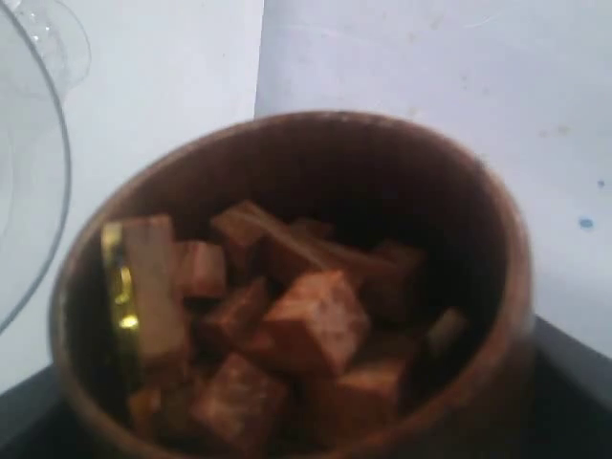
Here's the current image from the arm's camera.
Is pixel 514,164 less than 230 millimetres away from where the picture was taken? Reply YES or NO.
NO
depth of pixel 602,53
48 centimetres
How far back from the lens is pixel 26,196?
27 centimetres
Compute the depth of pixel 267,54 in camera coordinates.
66 centimetres
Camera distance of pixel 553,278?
46 centimetres
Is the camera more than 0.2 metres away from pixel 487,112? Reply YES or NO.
YES
